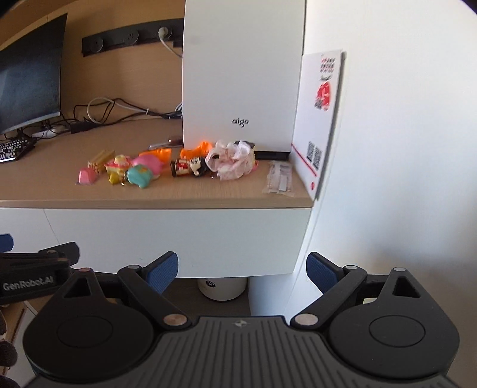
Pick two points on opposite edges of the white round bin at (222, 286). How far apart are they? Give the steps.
Physical size ≈ 22.5 cm
Opposite edges: (199, 290), (246, 289)
Size in the image = sqrt((246 - 199)^2 + (290 - 289)^2) = 47 px
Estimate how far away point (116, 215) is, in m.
0.305
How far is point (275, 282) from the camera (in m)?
0.548
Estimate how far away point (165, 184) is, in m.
0.339
